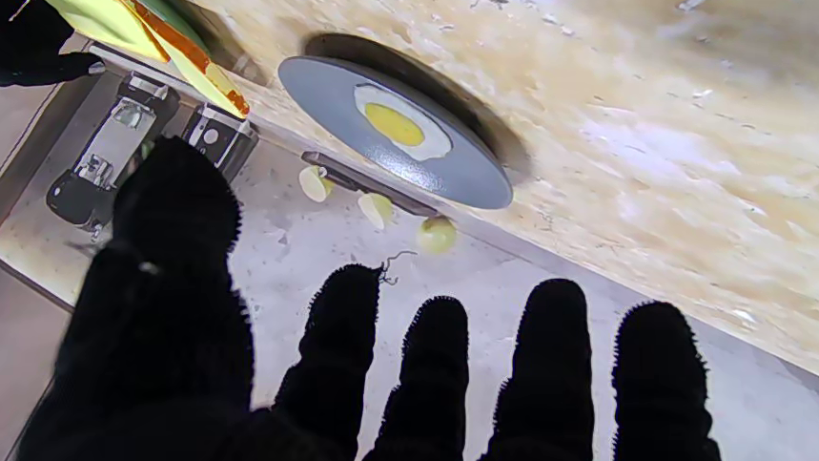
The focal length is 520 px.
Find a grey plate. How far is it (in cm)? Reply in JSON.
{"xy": [444, 178], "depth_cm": 40.6}
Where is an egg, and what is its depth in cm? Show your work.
Pixel: (394, 116)
Opposite edges: (356, 87), (443, 156)
Span in the image = √((443 − 356)² + (156 − 87)²) = 111 px
Actual span ≈ 7.7 cm
Depth = focal length × actual span ÷ span in the image = 520 × 7.7 ÷ 111 = 36.1 cm
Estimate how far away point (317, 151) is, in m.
0.63
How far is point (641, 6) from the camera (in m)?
0.16
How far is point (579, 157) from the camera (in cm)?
28.2
